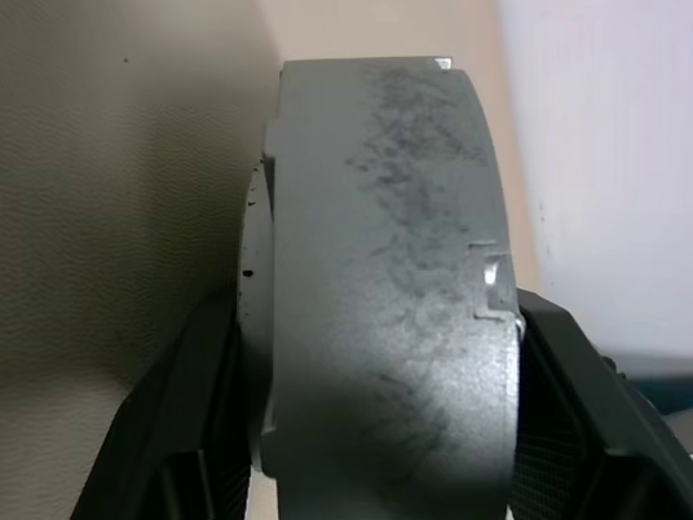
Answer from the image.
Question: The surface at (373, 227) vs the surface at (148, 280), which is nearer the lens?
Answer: The surface at (373, 227) is closer to the camera.

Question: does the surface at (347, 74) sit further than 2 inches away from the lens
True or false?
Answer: true

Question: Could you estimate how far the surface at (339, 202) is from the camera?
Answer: That's 2.6 inches.

